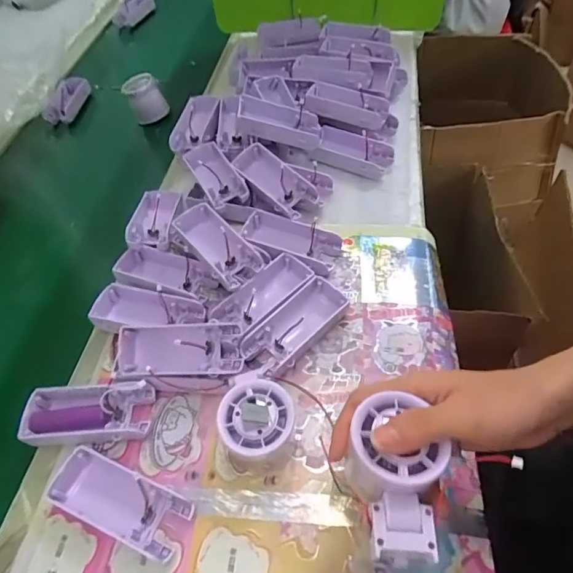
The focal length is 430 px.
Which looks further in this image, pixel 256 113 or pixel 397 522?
pixel 256 113

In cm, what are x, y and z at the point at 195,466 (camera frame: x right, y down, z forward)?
(-7.6, 15.0, 36.2)

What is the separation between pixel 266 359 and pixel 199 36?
95.4cm

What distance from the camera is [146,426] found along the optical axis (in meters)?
0.368

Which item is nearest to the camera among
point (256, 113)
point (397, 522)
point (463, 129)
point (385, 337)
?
point (397, 522)

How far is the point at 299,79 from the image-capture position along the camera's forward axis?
603 mm

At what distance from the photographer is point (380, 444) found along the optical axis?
9.84 inches

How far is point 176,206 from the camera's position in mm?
544

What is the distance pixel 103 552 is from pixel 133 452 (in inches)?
2.89

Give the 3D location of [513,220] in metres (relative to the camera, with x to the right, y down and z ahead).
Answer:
(0.492, -0.143, 0.942)

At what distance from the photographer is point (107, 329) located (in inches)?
17.18

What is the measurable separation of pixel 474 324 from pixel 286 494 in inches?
18.08

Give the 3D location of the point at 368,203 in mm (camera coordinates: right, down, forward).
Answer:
(100, -101, 529)

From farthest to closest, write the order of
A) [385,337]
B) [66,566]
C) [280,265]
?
1. [280,265]
2. [385,337]
3. [66,566]

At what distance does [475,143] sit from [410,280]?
1.720 feet

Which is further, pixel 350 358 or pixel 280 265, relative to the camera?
pixel 280 265

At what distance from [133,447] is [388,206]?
1.245 feet

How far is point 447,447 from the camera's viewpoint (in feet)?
0.837

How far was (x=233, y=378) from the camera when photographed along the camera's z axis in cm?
36.8

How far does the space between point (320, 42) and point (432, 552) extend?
0.696 m

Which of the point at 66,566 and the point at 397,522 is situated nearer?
the point at 397,522

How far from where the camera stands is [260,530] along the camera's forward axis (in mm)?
328

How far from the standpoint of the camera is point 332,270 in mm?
464
